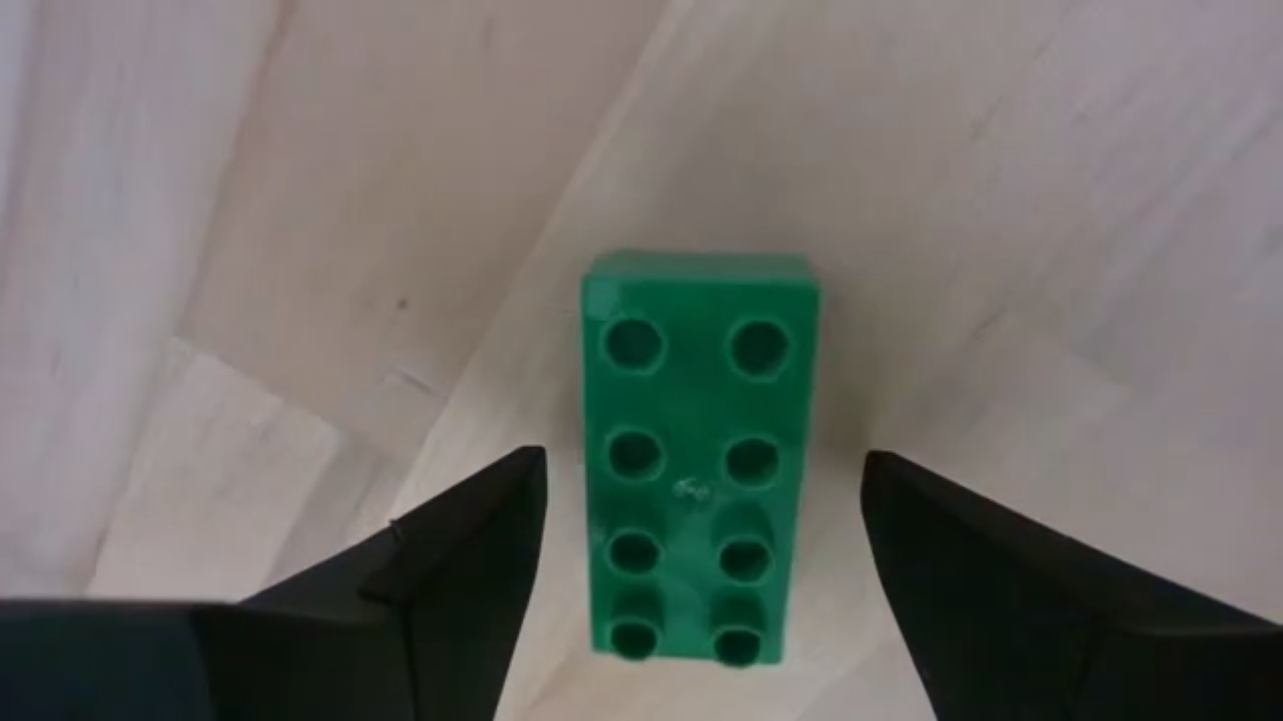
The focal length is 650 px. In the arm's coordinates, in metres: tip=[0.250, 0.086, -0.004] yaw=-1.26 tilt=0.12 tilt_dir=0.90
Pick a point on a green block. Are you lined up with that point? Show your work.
Green block: at (696, 459)
Going straight down, the gripper lands at: (707, 479)
Gap right in the image: about -0.002 m
Gap up in the image: about 0.007 m
Image right, in the arm's axes = (cos(yaw), sin(yaw)) = (cos(-1.26), sin(-1.26)) = (0.306, -0.952)
Image up, in the arm's axes = (-sin(yaw), cos(yaw)) = (0.952, 0.306)
Move = gap right * image right + gap up * image up = -0.002 * (0.306, -0.952) + 0.007 * (0.952, 0.306) = (0.006, 0.004) m
Goal = tip + move = (0.250, 0.086) + (0.006, 0.004) = (0.256, 0.090) m
Length of the move = sqrt(0.006^2 + 0.004^2) = 0.007 m
Lined up (within 0.02 m)? 0.007 < 0.02, so yes
